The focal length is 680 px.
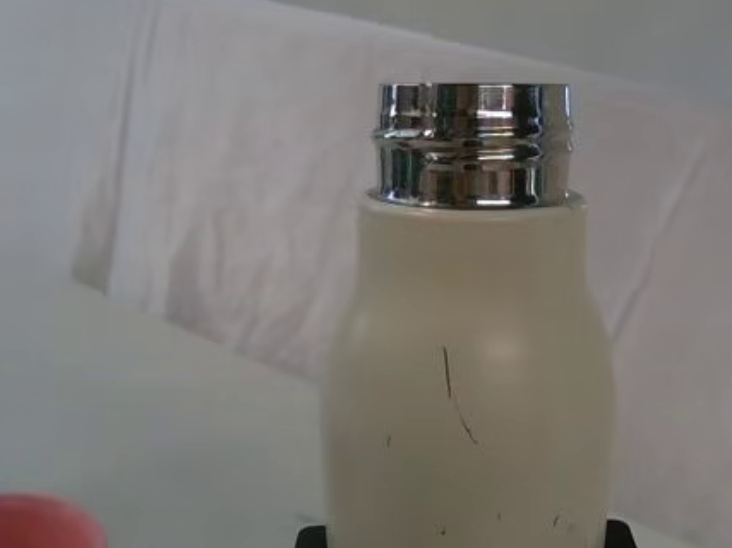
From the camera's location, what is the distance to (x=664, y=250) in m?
0.496

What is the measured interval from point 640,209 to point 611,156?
0.047 metres

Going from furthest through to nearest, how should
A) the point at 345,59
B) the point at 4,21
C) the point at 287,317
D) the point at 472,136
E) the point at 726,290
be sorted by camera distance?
the point at 4,21
the point at 287,317
the point at 345,59
the point at 726,290
the point at 472,136

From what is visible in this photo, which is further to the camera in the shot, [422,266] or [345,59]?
[345,59]

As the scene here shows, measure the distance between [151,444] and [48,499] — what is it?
0.208m

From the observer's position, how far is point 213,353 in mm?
615

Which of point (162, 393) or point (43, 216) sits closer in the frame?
point (162, 393)

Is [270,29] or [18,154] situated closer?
[270,29]

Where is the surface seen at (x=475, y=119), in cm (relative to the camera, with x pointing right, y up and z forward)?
(1.9, 2.7, 11.9)

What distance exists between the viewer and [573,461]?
0.130 meters

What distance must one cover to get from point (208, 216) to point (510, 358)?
61.1cm

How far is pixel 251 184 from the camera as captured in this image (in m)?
0.673

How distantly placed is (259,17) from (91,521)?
0.517 meters

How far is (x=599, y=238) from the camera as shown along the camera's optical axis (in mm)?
519

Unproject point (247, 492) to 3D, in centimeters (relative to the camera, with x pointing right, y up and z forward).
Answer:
(-7.4, -13.8, 42.3)

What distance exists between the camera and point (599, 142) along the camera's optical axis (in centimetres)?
51.2

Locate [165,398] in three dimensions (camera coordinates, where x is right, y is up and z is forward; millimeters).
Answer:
(-151, -95, 522)

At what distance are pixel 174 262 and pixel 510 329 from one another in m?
0.649

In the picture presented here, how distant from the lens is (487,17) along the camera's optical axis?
819 millimetres

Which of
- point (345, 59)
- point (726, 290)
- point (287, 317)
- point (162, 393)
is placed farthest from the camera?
point (287, 317)

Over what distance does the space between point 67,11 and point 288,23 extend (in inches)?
10.63

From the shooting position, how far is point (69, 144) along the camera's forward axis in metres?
0.778

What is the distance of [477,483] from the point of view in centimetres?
12.7
